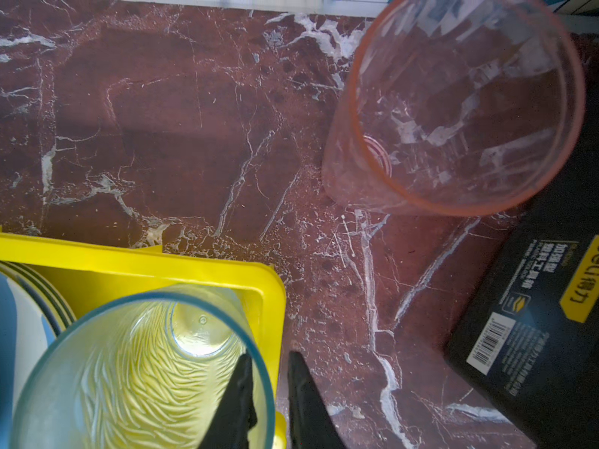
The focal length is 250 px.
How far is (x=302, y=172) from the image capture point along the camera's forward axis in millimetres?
235

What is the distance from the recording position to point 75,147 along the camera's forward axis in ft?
0.709

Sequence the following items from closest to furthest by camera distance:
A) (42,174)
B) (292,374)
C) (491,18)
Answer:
(292,374) < (491,18) < (42,174)

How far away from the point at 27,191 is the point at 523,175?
36.3 cm

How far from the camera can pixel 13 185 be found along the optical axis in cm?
21.1

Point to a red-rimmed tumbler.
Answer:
(462, 109)

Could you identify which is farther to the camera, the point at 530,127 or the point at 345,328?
the point at 345,328

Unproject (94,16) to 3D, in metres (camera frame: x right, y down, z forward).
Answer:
(-0.199, -0.189, 0.219)

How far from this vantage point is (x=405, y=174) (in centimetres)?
24.2

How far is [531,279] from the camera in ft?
0.669

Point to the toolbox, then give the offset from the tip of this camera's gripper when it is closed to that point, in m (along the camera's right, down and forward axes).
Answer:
[558, 311], offset (0.170, 0.001, 0.083)

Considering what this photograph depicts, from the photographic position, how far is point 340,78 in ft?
0.782

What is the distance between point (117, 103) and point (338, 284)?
262mm

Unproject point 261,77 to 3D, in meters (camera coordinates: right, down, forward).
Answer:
(-0.036, -0.129, 0.232)

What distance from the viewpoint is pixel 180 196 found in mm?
225

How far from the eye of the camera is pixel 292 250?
0.234m

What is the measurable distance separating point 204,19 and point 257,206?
0.175m

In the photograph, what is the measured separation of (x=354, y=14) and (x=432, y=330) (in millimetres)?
281

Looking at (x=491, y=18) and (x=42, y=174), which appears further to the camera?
(x=42, y=174)
